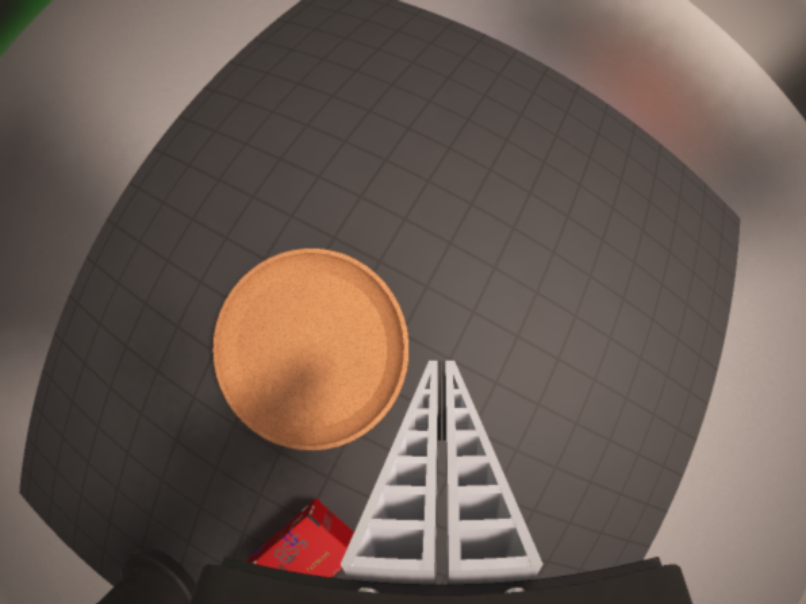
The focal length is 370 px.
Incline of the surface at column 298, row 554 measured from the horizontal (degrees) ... 0 degrees
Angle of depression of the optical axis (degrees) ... 79 degrees
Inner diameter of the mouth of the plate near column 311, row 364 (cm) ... 15.3 cm
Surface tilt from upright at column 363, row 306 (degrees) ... 89 degrees
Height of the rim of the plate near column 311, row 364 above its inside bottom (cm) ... 1.4 cm
